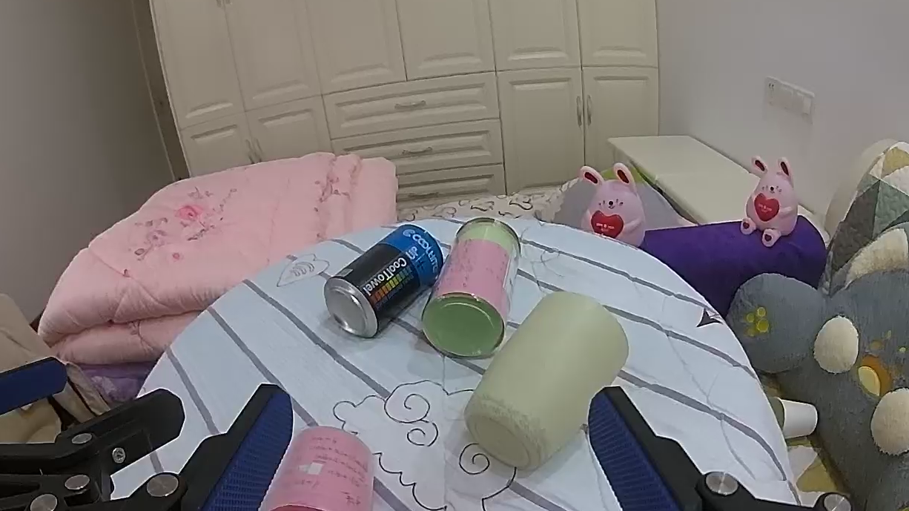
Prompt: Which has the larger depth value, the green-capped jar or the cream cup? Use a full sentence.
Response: Comparing the green-capped jar with the cream cup, the object at greater depth is the green-capped jar.

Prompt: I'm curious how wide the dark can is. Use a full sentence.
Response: Side to side, the width of the dark can is about 6.2 centimeters.

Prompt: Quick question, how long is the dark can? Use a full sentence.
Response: The physical length of the dark can comes to roughly 12.5 centimeters.

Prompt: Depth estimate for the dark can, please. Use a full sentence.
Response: The depth at the dark can is 39.8 centimeters.

